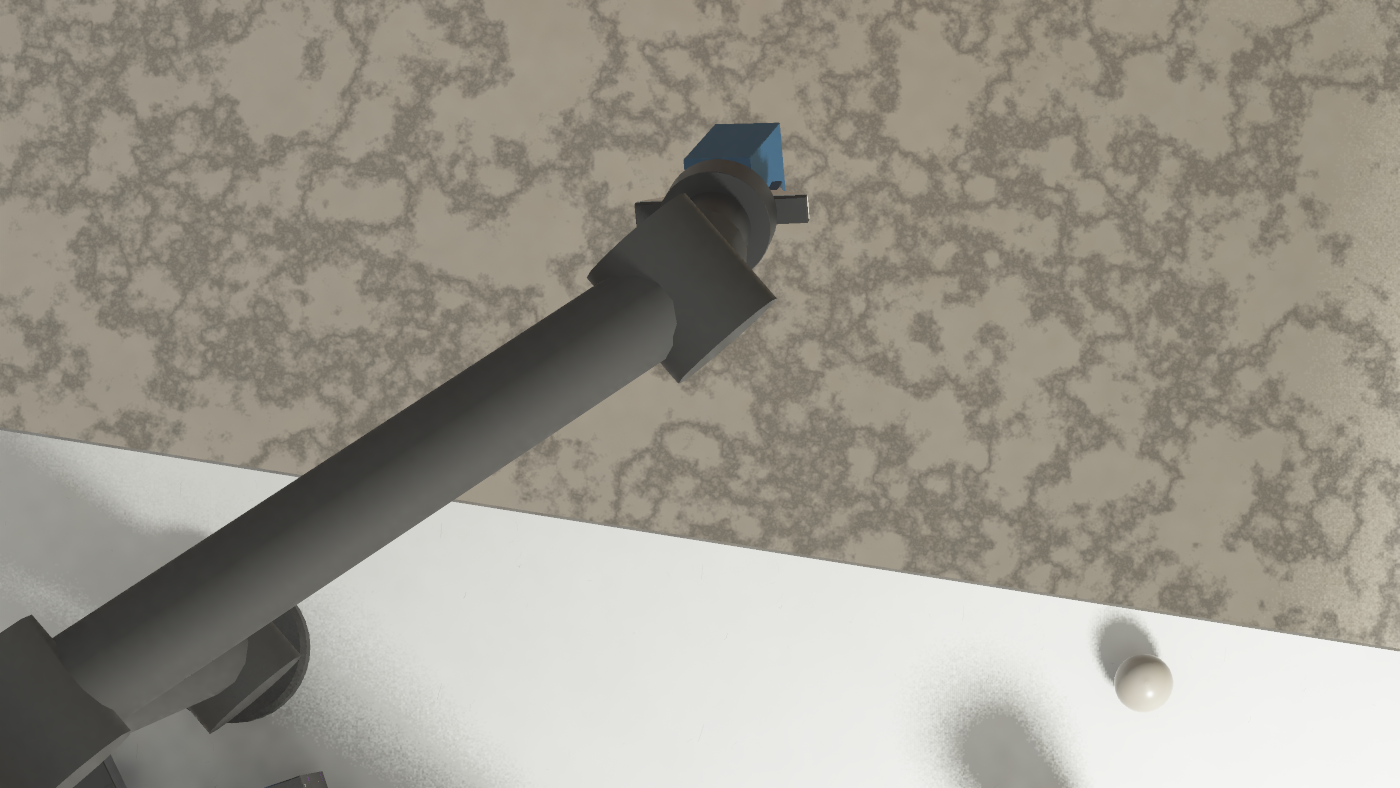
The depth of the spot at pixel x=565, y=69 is 3.74 m.
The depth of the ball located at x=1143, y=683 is 2.91 m.
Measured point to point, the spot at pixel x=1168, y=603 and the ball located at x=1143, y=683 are 0.80 m apart.
